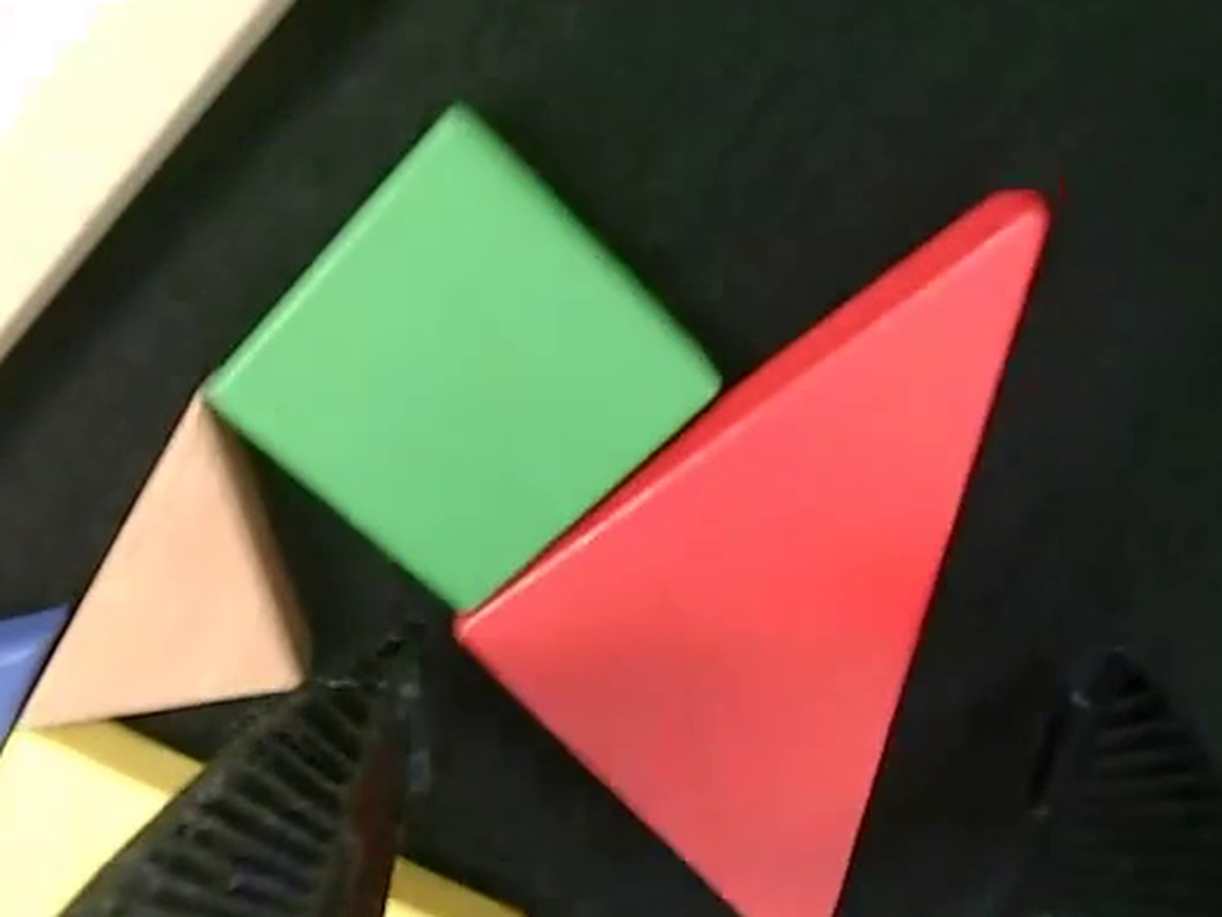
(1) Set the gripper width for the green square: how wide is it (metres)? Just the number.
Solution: 0.038
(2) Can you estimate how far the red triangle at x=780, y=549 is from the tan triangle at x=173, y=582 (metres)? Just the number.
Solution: 0.066
